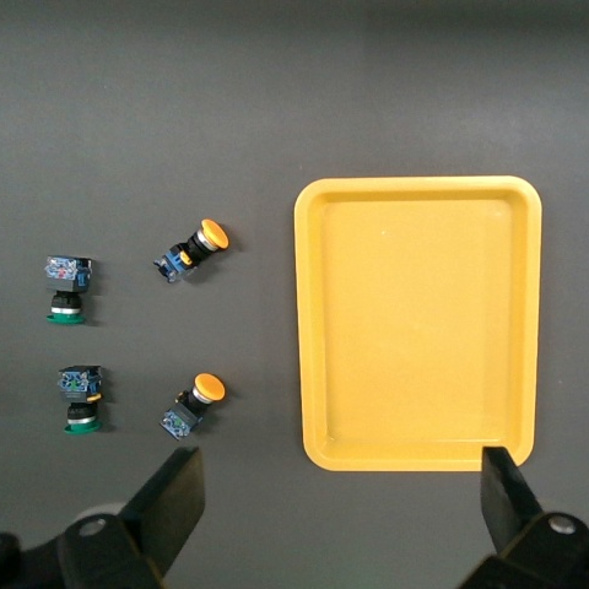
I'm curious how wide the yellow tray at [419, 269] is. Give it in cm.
26.6 cm
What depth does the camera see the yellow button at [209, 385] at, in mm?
559 mm
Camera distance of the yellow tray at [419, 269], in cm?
54.6 cm
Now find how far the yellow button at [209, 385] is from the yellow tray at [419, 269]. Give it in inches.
11.1 in
